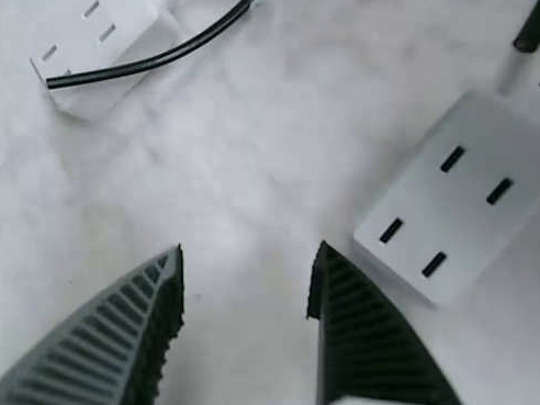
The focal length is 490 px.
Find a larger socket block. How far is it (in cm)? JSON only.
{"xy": [456, 198], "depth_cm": 13.0}
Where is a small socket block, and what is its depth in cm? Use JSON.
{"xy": [98, 38], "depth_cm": 16.1}
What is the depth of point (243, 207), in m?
0.154
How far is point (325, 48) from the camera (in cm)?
14.9
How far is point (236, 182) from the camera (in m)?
0.156
